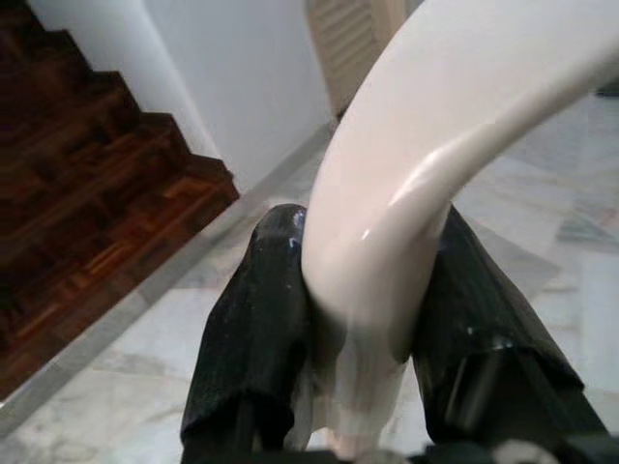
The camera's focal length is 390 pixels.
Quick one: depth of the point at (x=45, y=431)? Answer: 97.6 centimetres
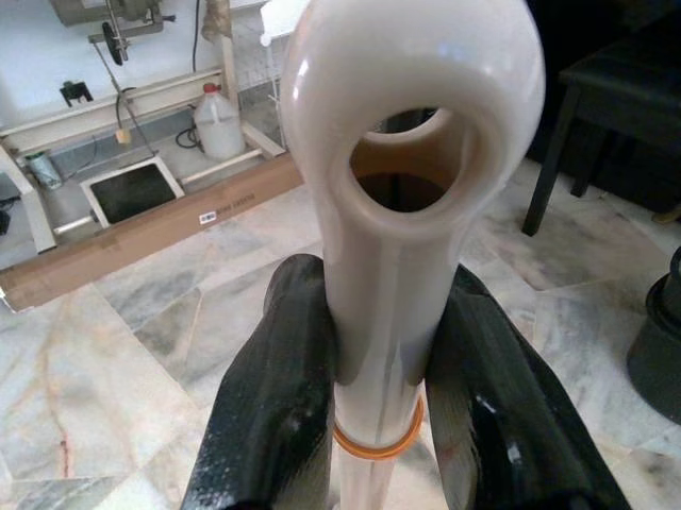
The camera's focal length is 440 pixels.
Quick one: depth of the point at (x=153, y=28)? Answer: 128.3 centimetres
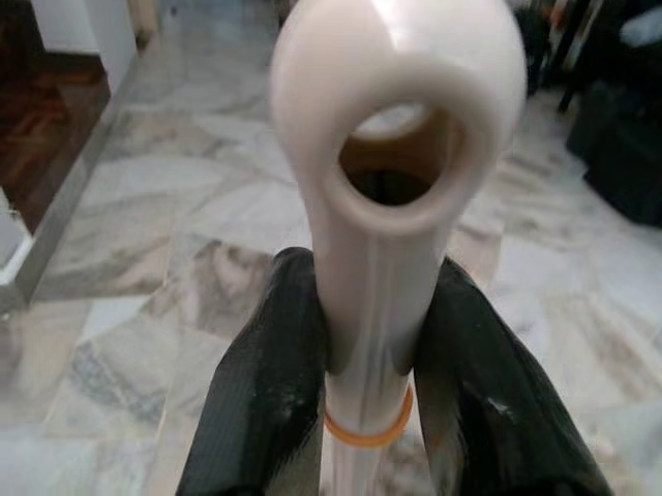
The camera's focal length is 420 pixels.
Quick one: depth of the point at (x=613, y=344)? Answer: 106.8 centimetres
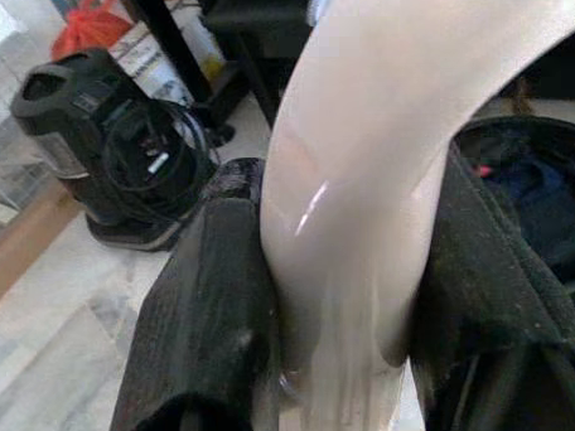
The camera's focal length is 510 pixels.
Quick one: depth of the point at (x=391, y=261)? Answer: 6.1 centimetres
